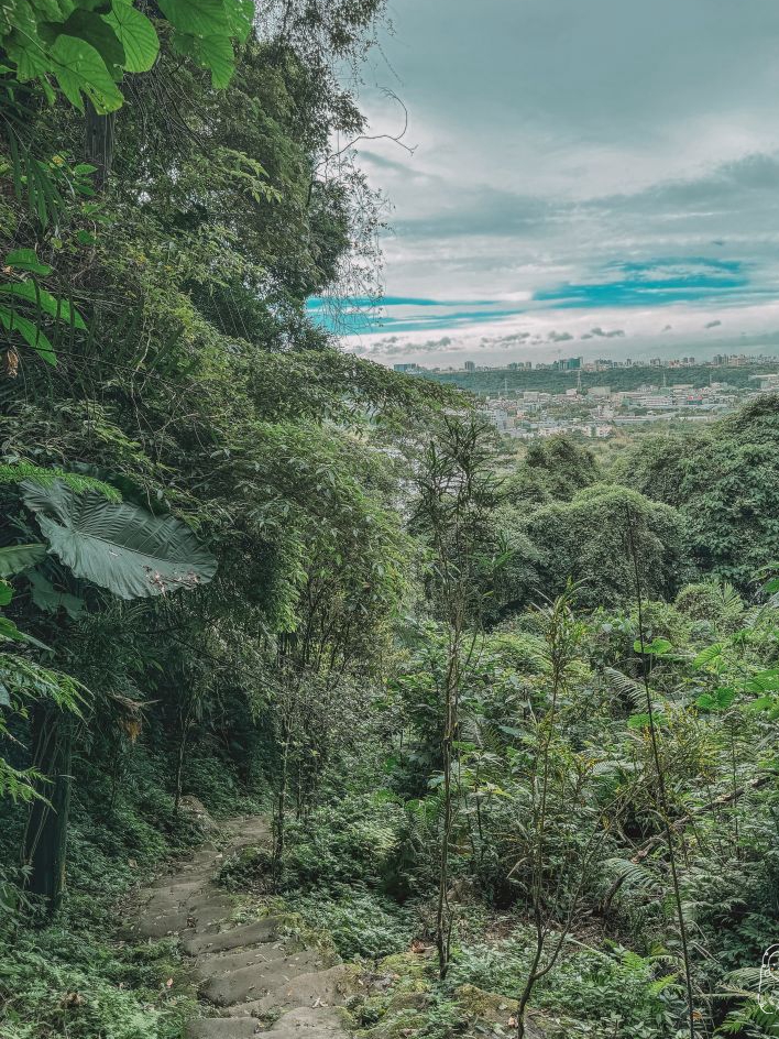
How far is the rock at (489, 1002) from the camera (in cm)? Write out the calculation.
Edges: (454, 995), (515, 1015)
Real size: about 24.1 cm
Size in the image = sqrt((515 - 454)^2 + (1015 - 995)^2) = 64 px
Focal length: about 600 px
Distance from the camera = focal length * real size / size in the image = 600 * 24.1 / 64 = 225.9 cm
